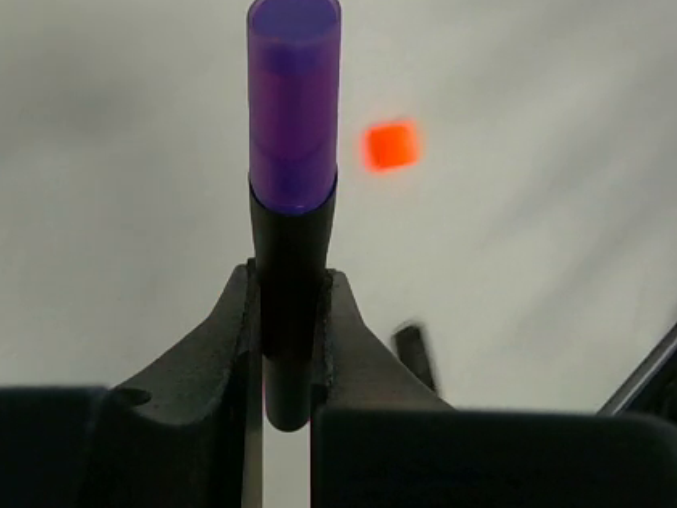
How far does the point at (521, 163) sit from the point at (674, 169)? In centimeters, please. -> 25.8 centimeters.
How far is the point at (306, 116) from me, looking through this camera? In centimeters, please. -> 10.3 centimeters.
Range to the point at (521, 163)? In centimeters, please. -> 49.8 centimeters.
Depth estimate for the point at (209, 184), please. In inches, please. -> 13.2 inches.
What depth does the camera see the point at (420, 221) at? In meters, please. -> 0.435 meters.
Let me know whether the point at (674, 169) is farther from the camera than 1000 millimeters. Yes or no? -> No.
